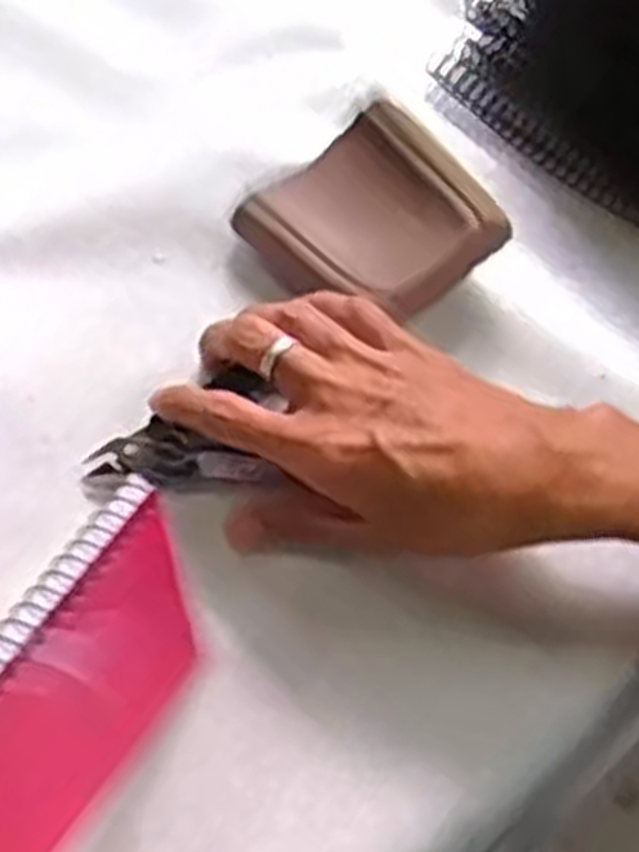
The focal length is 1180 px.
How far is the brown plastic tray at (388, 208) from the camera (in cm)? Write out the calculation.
Opposite edges: (286, 292), (452, 153)
Actual span ≈ 8.9 cm
Span in pixels = √((452 − 286)² + (292 − 153)²) = 217 px
Depth = focal length × actual span / span in pixels = 1180 × 8.9 / 217 = 48.4 cm
